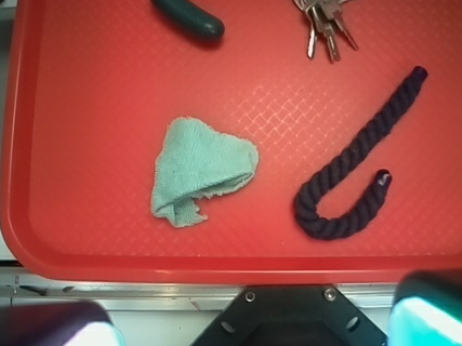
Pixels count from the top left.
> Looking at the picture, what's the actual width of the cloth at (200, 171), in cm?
approx. 6.7 centimeters
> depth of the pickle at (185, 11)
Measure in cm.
approx. 29.6 centimeters
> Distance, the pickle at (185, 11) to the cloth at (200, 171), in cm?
approx. 13.6 centimeters
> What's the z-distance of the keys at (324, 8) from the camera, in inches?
approx. 12.3 inches
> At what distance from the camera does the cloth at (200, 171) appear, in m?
approx. 0.284 meters
